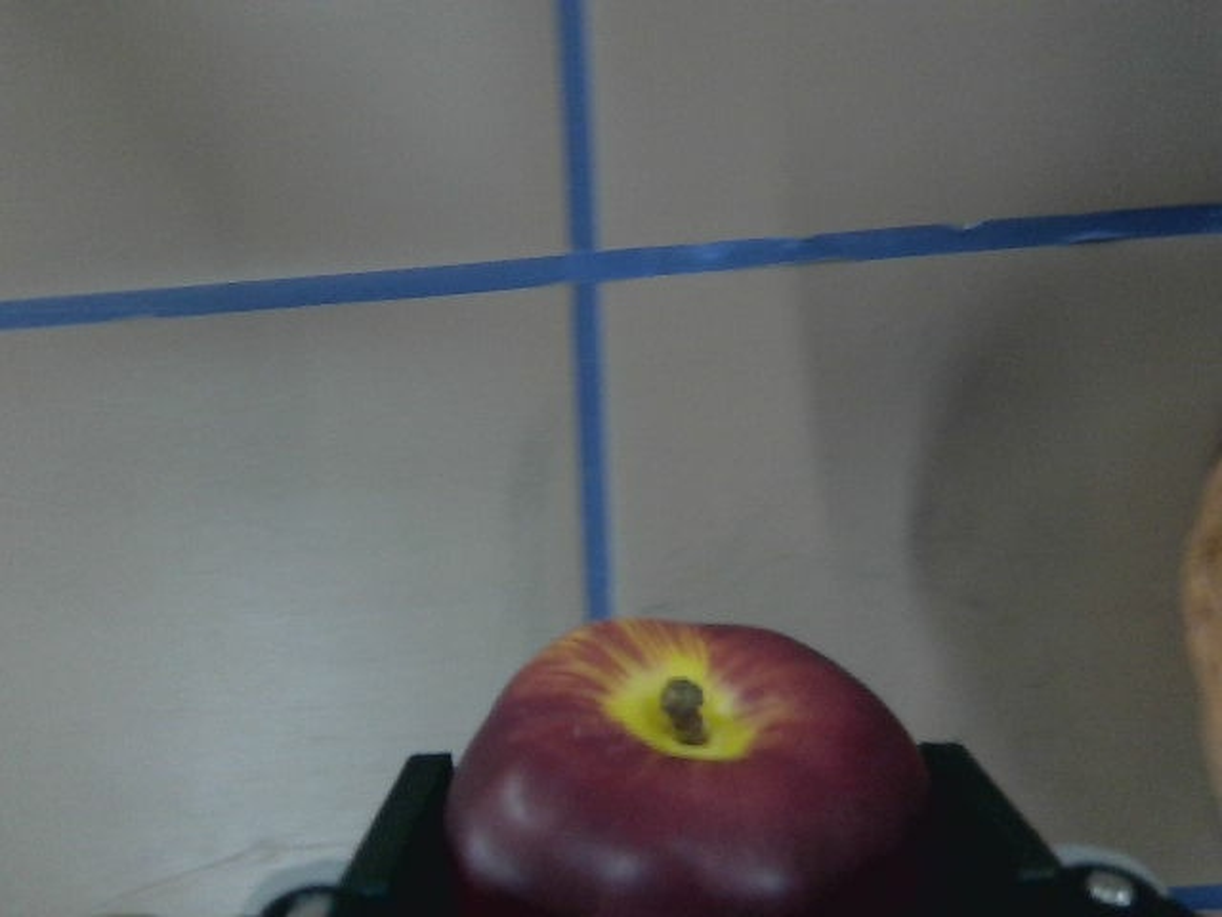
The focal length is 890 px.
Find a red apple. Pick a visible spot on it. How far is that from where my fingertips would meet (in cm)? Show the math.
Where the fingertips would meet: pixel (680, 778), depth ≈ 16.0 cm
Red apple: pixel (663, 768), depth ≈ 14.2 cm
Ahead = object depth − fingertip depth = 14.2 − 16.0 = -1.8 cm
Right of the fingertips ≈ -0.4 cm
Down from the fingertips ≈ -0.8 cm
Total distance = √(ahead² + right² + down²) = √((-1.8)² + (-0.4)² + (-0.8)²) = 2.0 cm
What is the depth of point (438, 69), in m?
0.30
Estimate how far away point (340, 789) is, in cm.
32.2
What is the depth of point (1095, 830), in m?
0.32
